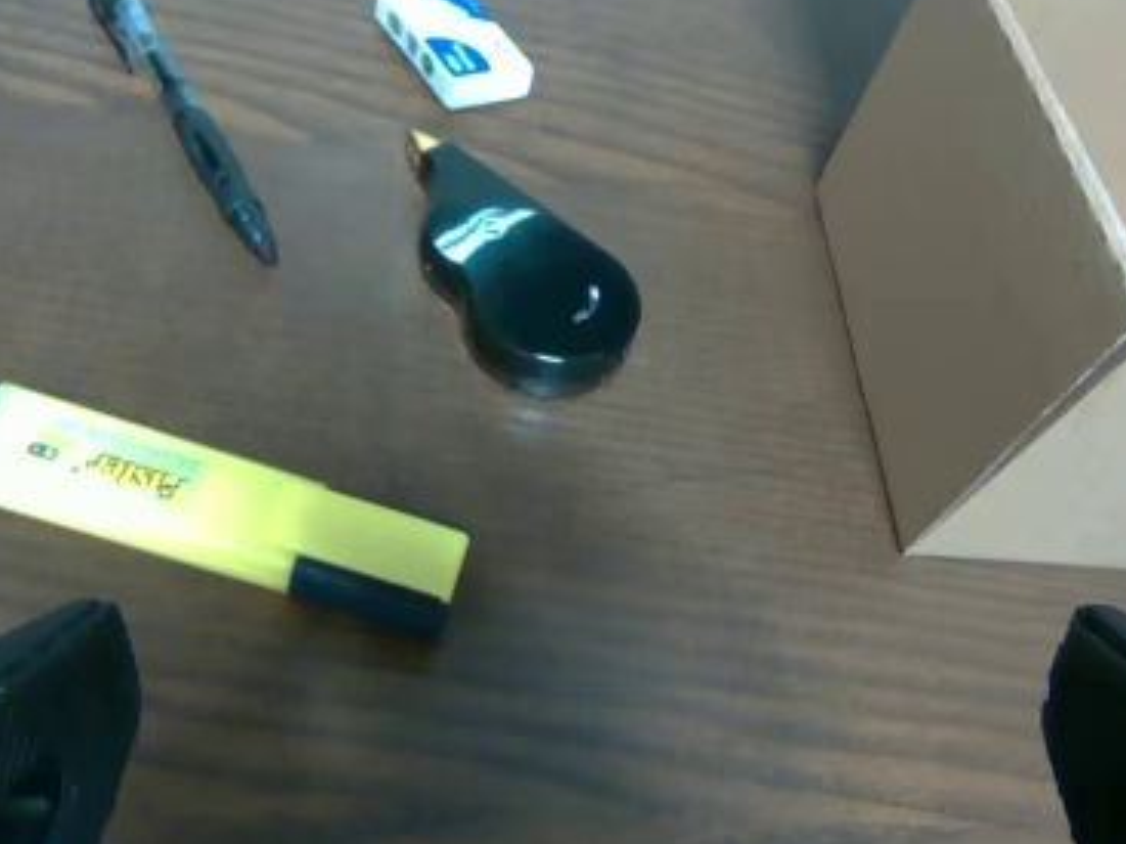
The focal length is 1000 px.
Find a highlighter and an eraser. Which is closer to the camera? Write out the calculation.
Highlighter: pixel (56, 461), depth ≈ 20.7 cm
Eraser: pixel (464, 56), depth ≈ 31.5 cm
Compare the depths: 20.7 < 31.5
Closer to the camera: highlighter
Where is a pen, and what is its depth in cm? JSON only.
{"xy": [118, 4], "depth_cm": 30.7}
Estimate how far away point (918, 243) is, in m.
0.260
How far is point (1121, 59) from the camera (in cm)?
30.2
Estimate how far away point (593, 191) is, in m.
0.313
